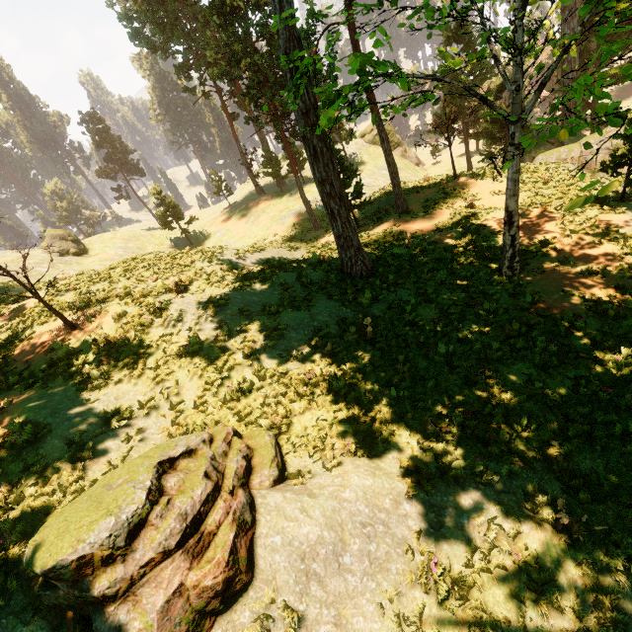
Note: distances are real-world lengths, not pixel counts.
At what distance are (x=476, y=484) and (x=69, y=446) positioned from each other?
8.50 meters

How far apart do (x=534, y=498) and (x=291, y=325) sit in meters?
7.34

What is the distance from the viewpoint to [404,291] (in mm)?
11883

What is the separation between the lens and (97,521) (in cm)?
395

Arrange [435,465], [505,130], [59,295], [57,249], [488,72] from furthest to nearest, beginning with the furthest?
[57,249], [488,72], [505,130], [59,295], [435,465]

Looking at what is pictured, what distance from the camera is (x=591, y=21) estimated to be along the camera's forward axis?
96.1 feet

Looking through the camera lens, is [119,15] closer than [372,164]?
Yes

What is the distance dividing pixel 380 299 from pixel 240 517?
8.36 meters

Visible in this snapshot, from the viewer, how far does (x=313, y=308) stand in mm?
11102

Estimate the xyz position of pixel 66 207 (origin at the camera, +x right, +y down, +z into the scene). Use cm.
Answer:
(-5923, -2569, 7506)

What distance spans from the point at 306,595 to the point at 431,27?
879 cm

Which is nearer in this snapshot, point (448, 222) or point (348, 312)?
point (348, 312)

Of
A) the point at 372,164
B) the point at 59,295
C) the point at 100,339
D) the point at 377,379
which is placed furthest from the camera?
the point at 372,164

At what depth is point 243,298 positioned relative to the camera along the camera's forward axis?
11.6 metres

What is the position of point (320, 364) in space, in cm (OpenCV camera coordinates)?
(13, 141, 909)

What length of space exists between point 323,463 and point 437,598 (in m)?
2.71

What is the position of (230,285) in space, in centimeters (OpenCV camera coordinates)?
(-346, -122, 1280)

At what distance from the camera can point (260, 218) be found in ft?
138

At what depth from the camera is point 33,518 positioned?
5824 mm

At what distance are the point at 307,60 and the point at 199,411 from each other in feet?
29.2

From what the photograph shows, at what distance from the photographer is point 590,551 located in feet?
16.7

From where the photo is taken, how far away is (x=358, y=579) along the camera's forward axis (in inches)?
199

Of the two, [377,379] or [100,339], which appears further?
[100,339]
